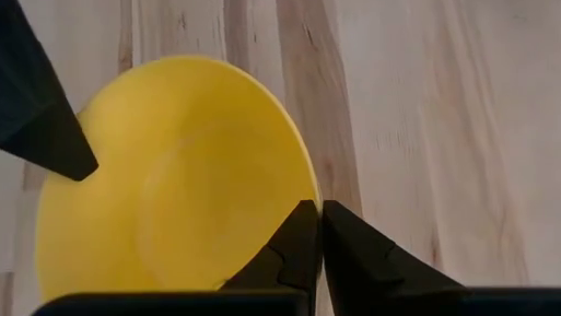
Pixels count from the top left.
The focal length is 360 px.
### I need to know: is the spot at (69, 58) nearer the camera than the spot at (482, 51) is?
no

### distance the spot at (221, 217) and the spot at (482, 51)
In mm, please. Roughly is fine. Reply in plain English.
Taking depth into account, the spot at (221, 217) and the spot at (482, 51) are 197 millimetres apart.

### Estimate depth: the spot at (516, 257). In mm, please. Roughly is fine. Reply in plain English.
The z-distance from the camera to the spot at (516, 257) is 203 millimetres.

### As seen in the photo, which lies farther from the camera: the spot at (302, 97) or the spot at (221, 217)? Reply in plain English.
Of the spot at (302, 97) and the spot at (221, 217), the one farther from the camera is the spot at (302, 97).

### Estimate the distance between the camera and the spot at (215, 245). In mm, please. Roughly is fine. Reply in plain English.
In camera coordinates, the spot at (215, 245) has a depth of 148 millimetres.

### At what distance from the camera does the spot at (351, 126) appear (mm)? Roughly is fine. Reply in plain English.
Seen from the camera, the spot at (351, 126) lies at a depth of 246 millimetres.

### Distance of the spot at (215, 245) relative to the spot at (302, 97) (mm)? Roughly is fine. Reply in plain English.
The spot at (215, 245) lies at a distance from the spot at (302, 97) of about 145 millimetres.

